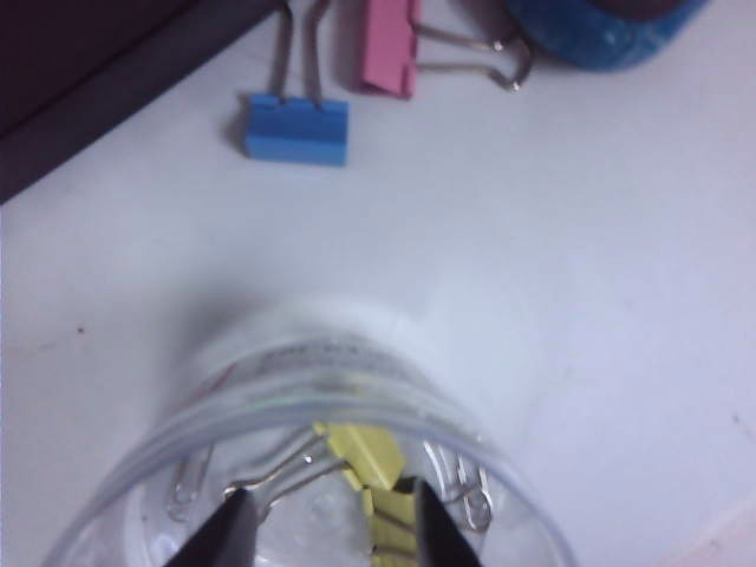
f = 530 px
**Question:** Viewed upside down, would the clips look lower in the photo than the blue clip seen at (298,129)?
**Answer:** no

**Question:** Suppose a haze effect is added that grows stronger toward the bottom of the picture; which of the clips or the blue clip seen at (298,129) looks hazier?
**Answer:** the clips

